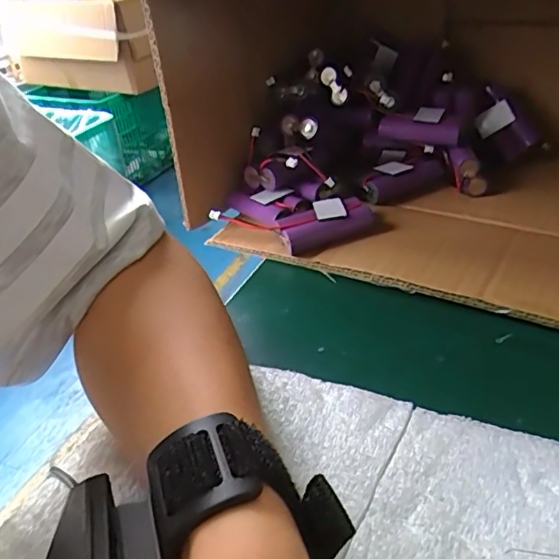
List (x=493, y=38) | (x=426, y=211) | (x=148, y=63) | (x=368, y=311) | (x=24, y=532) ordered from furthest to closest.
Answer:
1. (x=148, y=63)
2. (x=493, y=38)
3. (x=426, y=211)
4. (x=368, y=311)
5. (x=24, y=532)

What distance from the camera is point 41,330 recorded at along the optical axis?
26.4cm

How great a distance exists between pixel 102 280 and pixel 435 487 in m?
0.175

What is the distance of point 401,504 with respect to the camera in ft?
0.691

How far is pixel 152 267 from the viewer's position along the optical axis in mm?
262

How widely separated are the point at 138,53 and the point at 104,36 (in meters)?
0.163

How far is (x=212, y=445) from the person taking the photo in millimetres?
164

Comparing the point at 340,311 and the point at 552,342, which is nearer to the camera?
the point at 552,342

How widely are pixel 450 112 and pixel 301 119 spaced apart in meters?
0.120

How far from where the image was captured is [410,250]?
36.5cm

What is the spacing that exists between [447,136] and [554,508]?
0.994 feet

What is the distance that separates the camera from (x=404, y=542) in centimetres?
19.7

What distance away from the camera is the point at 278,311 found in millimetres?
397

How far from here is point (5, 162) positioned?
0.216 meters

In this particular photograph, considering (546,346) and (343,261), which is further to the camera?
(343,261)

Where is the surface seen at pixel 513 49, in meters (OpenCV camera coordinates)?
(0.238, -0.234, 0.548)

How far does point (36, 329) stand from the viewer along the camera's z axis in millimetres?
264

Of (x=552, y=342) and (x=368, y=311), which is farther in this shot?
(x=368, y=311)

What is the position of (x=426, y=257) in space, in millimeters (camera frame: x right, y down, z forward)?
(97, -14, 354)

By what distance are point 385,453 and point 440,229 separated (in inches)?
8.45

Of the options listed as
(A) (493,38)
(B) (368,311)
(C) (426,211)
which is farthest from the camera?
(A) (493,38)

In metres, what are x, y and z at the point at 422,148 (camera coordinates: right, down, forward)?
(0.119, -0.109, 0.447)

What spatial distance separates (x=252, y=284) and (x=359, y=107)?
178mm
